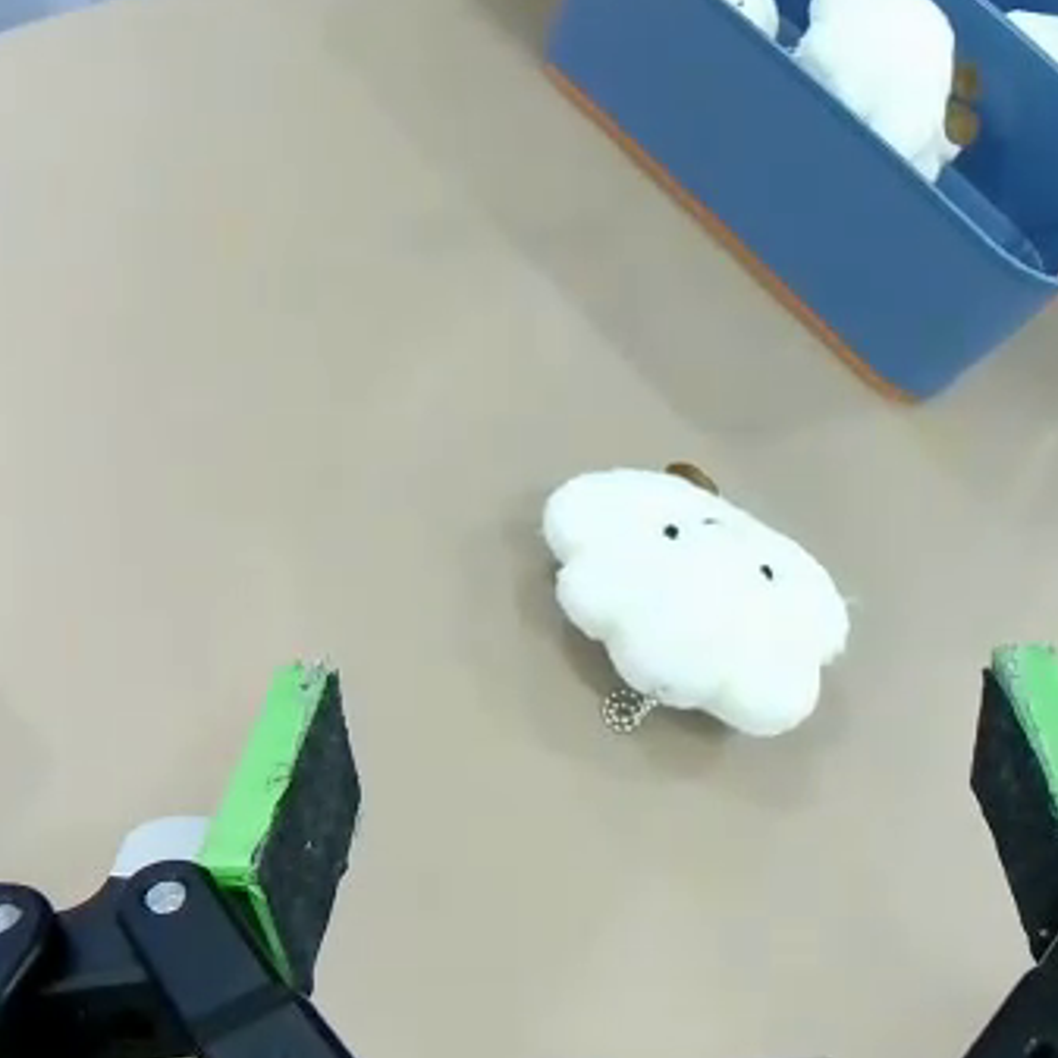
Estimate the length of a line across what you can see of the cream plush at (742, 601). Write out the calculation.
True span ≈ 9.2 cm
Edges: (557, 601), (846, 601)
Span in the image = 846 - 557 = 289 px
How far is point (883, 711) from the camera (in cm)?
39.1
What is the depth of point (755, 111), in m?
0.461
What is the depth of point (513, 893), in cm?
29.6
